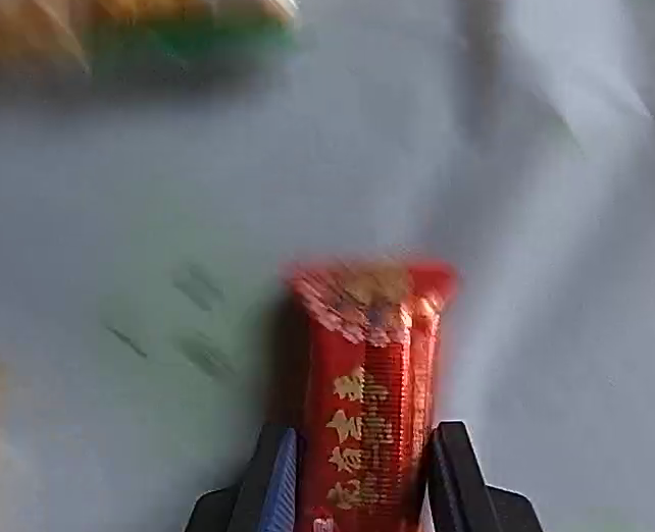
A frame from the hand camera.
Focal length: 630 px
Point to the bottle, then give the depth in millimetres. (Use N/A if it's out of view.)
N/A
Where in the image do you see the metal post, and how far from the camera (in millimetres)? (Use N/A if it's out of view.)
N/A
